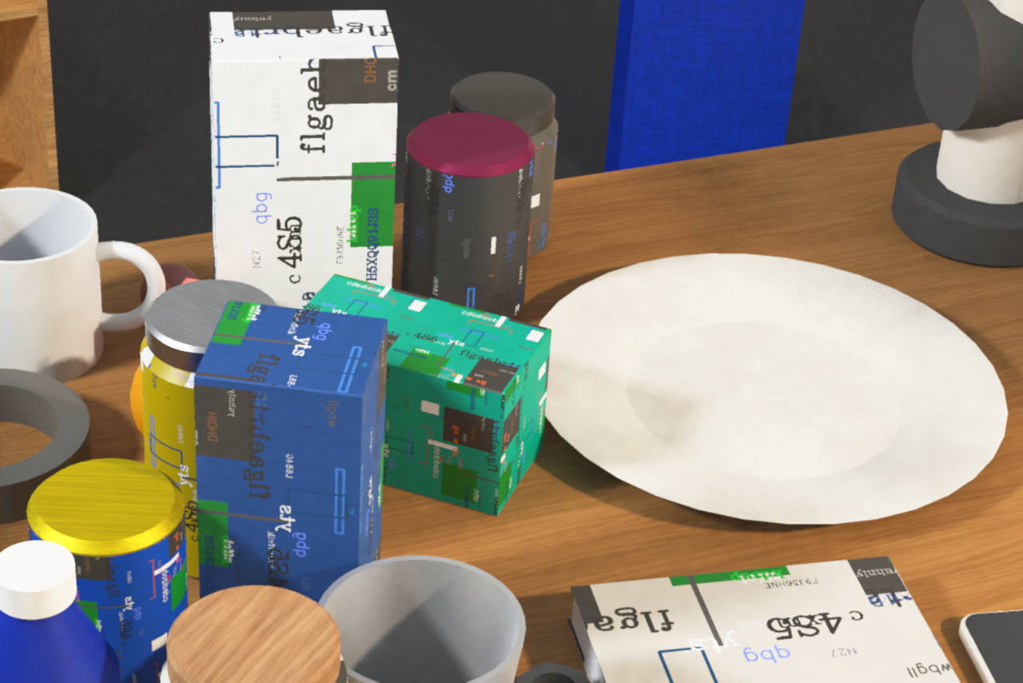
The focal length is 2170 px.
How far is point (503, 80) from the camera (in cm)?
131.8
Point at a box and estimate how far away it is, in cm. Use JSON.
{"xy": [289, 448], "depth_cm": 90.9}
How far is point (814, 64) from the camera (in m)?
3.288
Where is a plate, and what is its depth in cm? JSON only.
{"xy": [770, 389], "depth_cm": 123.0}
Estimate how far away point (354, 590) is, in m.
0.919
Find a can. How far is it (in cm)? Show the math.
Position in the image: (467, 211)
Edge pixels: (404, 209), (530, 218)
Apparent size = sqrt((530 - 404)**2 + (218 - 209)**2) = 126 px
Real size ~ 7.2 cm
Distance = focal length * real size / apparent size = 2170 * 7.2 / 126 = 124.0 cm
